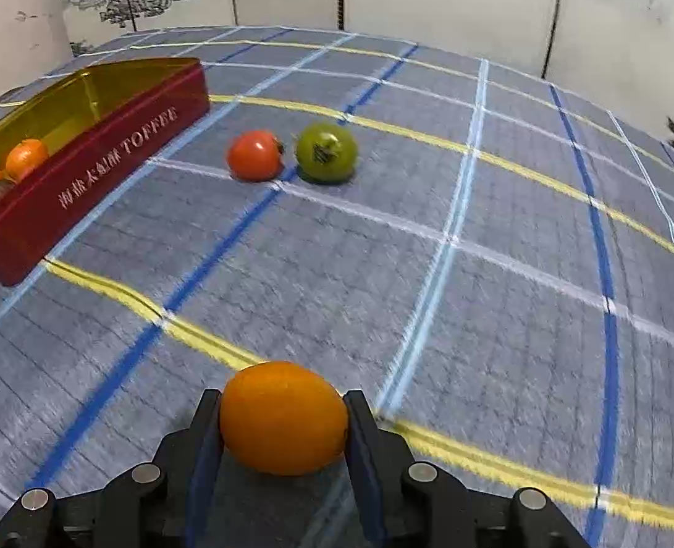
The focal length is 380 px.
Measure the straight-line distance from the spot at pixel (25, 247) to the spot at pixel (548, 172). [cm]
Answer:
36.9 centimeters
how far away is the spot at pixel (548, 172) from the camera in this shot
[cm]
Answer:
26.4 centimeters
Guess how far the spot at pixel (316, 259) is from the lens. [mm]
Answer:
186 millimeters
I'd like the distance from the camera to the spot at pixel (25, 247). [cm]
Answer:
16.4 centimeters
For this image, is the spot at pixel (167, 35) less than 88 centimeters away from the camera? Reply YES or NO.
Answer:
YES
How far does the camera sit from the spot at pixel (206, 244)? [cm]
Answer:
18.9 centimeters
